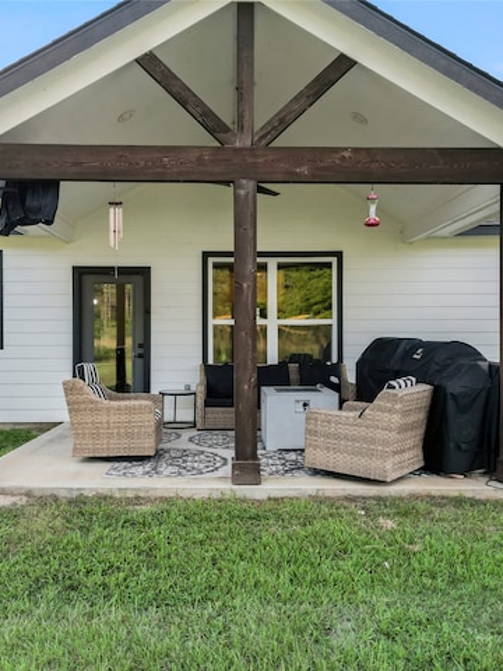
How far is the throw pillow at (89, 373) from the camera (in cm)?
555.1
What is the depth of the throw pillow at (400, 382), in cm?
467.6
